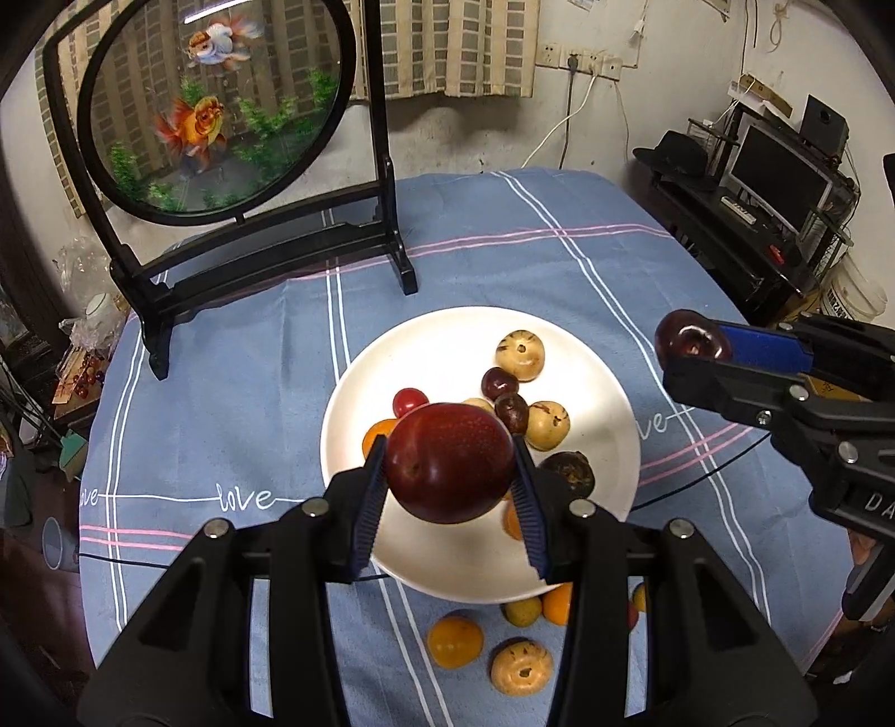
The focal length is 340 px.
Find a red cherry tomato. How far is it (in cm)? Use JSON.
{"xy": [405, 400], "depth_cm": 27.1}
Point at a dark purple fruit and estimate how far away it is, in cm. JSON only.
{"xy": [685, 331], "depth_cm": 9.6}
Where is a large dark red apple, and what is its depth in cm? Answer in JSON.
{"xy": [448, 455], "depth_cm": 9.3}
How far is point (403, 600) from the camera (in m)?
0.206
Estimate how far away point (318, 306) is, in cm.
37.9
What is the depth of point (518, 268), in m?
0.403
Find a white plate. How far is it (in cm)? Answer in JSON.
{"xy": [442, 352], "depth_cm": 32.1}
